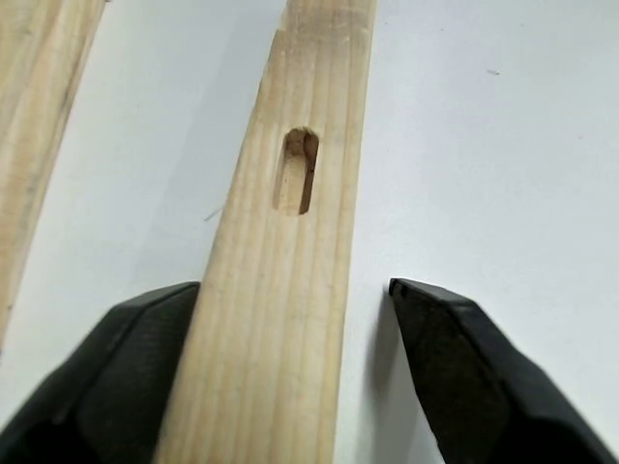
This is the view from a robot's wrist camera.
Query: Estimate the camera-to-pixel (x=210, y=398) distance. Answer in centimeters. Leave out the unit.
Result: 6.8
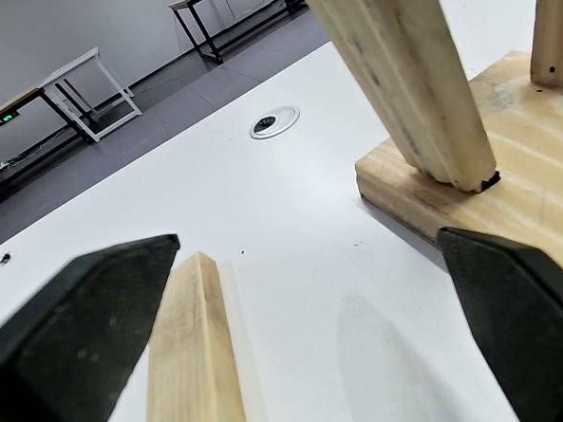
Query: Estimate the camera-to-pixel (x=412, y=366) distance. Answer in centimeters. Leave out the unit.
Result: 12.0
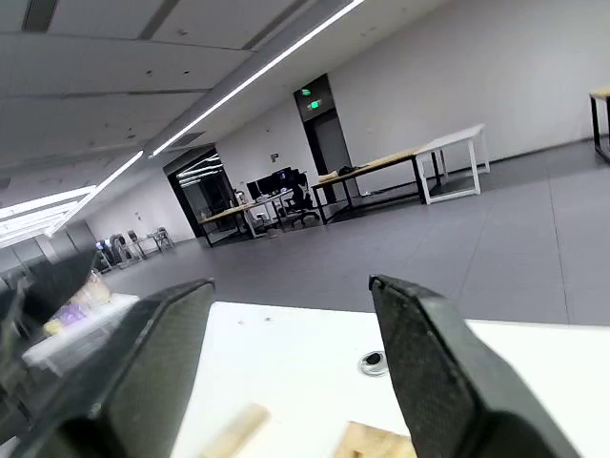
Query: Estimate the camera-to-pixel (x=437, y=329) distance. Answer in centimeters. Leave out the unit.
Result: 6.2
